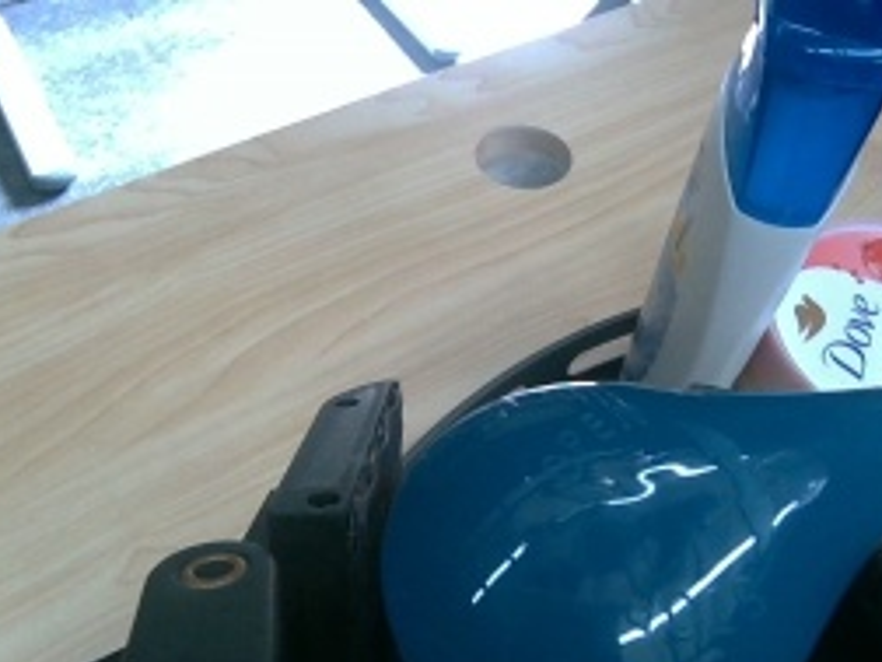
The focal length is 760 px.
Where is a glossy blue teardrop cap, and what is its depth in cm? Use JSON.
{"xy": [635, 530], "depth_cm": 7.3}
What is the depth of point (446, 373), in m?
0.31
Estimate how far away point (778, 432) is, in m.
0.08
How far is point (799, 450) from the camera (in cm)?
7.8
